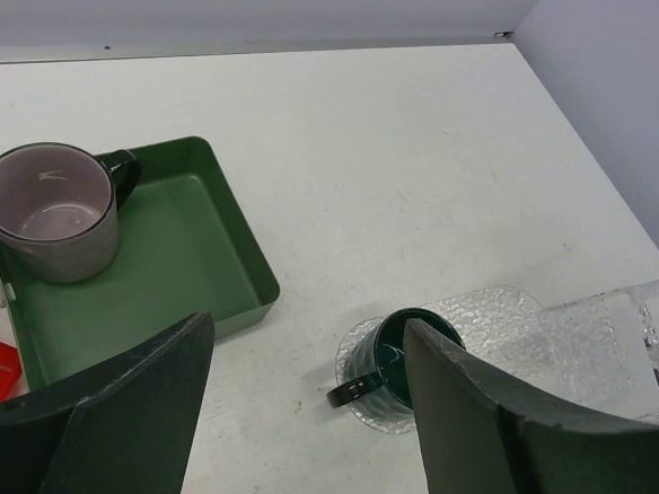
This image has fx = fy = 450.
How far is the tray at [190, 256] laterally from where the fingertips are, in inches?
Maybe 4.9 in left.
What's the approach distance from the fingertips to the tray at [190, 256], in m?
It's 0.203 m.
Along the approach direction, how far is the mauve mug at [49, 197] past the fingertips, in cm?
About 21.1 cm.
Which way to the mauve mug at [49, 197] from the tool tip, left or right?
Left!
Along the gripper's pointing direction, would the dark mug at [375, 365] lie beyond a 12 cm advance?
no
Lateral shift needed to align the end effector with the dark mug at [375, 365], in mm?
For the dark mug at [375, 365]: 46 mm right.
